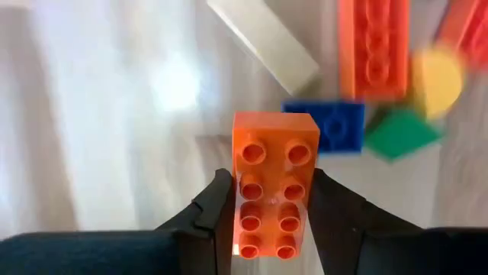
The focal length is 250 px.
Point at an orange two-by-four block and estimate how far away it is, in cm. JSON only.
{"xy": [275, 137], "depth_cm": 8.6}
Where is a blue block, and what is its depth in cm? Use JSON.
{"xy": [338, 117], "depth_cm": 14.4}
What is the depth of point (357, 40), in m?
0.14
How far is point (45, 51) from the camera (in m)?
0.15
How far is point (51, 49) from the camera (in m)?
0.15
